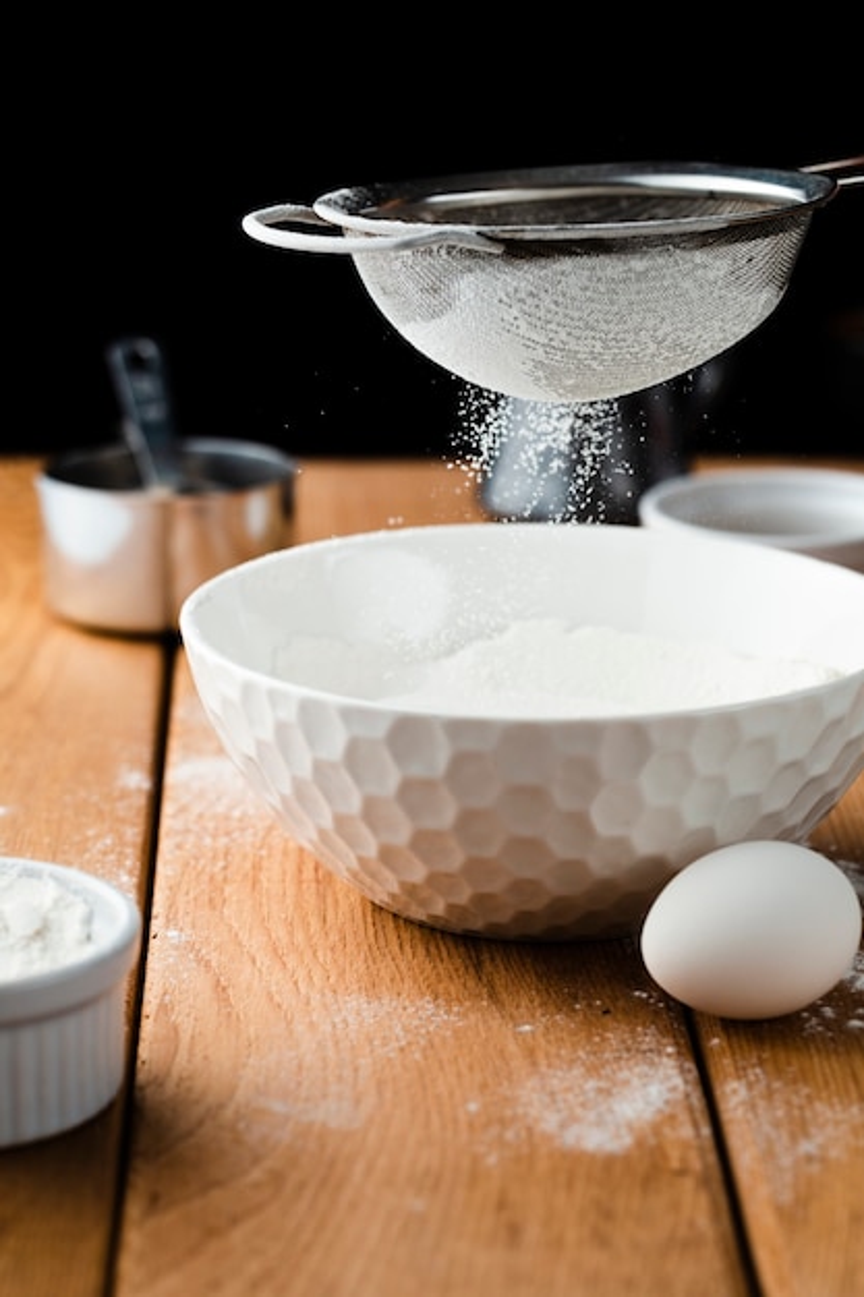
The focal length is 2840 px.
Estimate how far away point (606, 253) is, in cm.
84.7
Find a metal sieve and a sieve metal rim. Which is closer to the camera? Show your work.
Metal sieve: at (572, 264), depth ≈ 85.0 cm
Sieve metal rim: at (579, 183), depth ≈ 94.1 cm
Depths: 85.0 < 94.1
Closer: metal sieve
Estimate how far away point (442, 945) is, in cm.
81.8
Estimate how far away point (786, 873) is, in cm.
76.0
